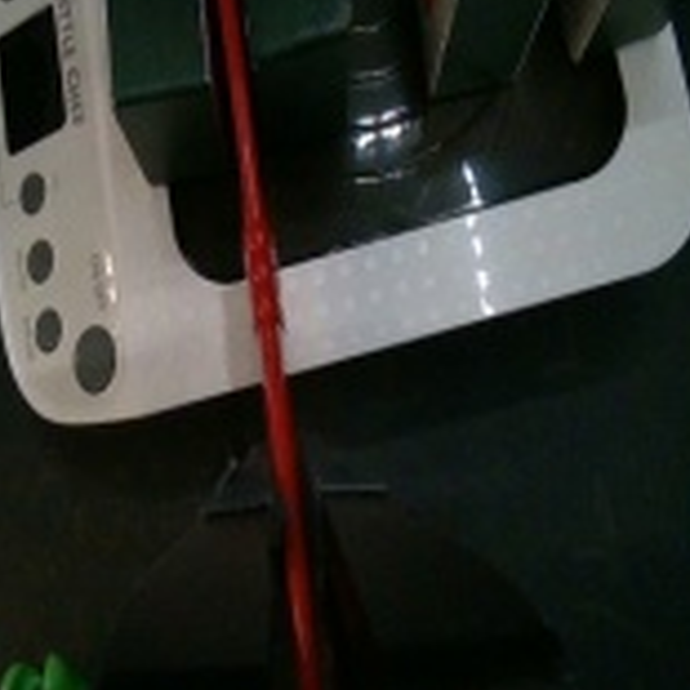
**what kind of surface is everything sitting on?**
it's all on a plain, very dark surface.

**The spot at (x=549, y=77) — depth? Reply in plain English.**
It's roughly 15.6 centimetres from the lens.

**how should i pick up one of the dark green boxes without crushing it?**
grip its sides gently

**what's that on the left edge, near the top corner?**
it's a control panel with a dark display and round grey buttons.

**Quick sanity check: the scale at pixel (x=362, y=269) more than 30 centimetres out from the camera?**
no

